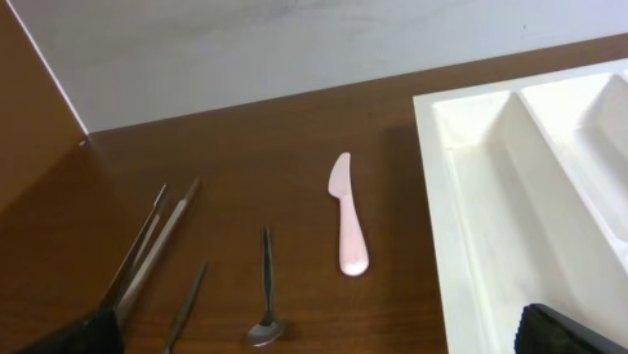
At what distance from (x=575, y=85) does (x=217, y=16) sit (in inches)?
17.10

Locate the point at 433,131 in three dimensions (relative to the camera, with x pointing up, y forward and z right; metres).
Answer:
(0.038, 0.344, 0.099)

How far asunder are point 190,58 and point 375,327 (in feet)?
1.57

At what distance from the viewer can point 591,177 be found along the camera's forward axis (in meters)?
0.33

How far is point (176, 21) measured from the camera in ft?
1.89

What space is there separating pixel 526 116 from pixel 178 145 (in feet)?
1.42

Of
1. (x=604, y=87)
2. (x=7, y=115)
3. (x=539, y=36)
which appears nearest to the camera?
(x=604, y=87)

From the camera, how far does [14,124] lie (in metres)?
0.59

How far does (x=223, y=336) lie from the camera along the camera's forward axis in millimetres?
295

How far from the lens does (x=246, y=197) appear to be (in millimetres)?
432

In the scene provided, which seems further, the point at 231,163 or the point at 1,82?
the point at 1,82

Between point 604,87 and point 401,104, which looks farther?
point 401,104

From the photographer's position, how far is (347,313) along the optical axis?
28.4 centimetres

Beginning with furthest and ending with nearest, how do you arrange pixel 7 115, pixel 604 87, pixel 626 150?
pixel 7 115 > pixel 604 87 > pixel 626 150

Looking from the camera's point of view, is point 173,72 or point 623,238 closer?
point 623,238

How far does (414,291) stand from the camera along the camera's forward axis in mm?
283

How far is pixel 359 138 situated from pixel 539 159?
201 mm

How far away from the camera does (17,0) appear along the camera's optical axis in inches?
23.54

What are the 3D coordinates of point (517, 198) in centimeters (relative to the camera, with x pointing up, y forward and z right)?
(-1.7, 32.8, 16.2)

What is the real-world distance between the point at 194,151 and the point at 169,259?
0.20m

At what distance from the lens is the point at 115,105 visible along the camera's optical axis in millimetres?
669

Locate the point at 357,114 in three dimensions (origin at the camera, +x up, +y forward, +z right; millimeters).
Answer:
(77, 516, 54)

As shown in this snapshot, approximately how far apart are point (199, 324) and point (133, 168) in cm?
31.5
